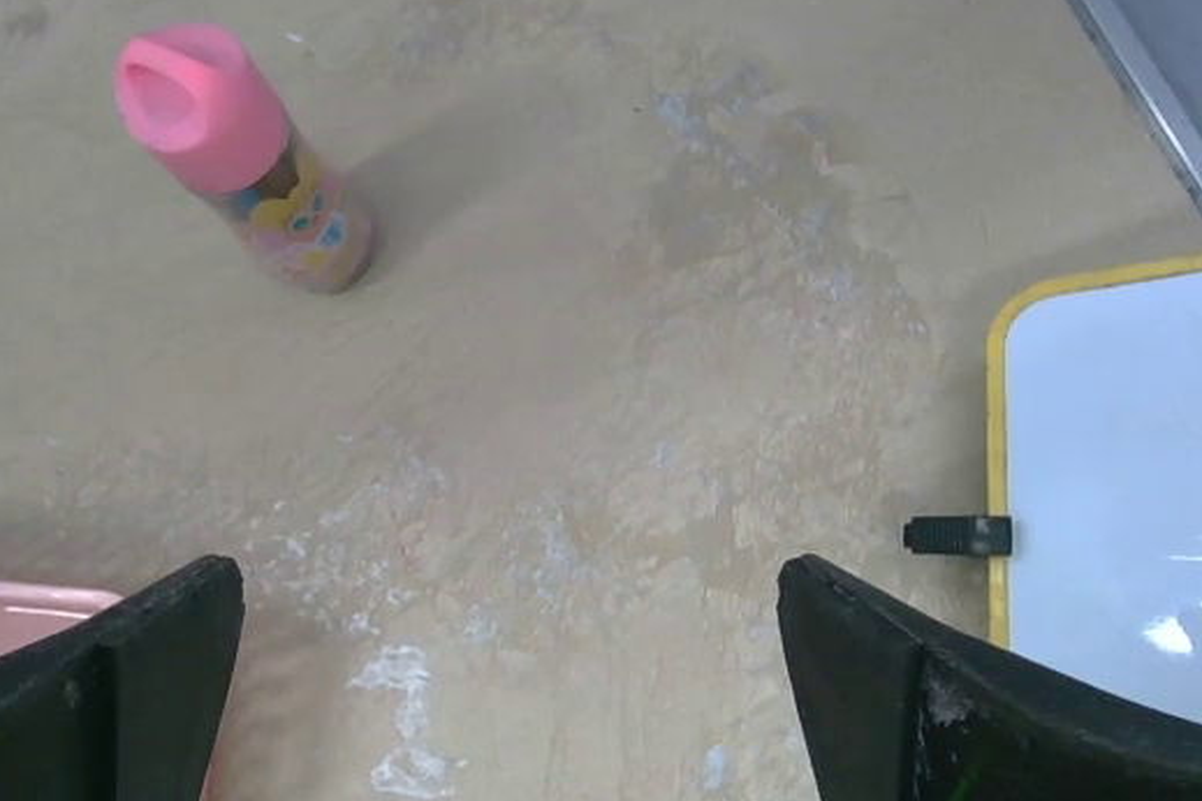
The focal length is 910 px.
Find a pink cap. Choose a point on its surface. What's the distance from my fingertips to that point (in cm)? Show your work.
Where the fingertips would meet: at (508, 576), depth ≈ 15.0 cm
Pink cap: at (193, 98), depth ≈ 25.8 cm
Forward = object depth - fingertip depth = 25.8 - 15.0 = 10.8 cm
Right of the fingertips ≈ -9.1 cm
Down from the fingertips ≈ -12.5 cm
Distance = √(forward² + right² + down²) = √(10.8² + (-9.1)² + (-12.5)²) = 18.9 cm
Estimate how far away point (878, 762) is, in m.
0.110
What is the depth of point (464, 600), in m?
0.353
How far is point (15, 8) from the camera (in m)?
0.429
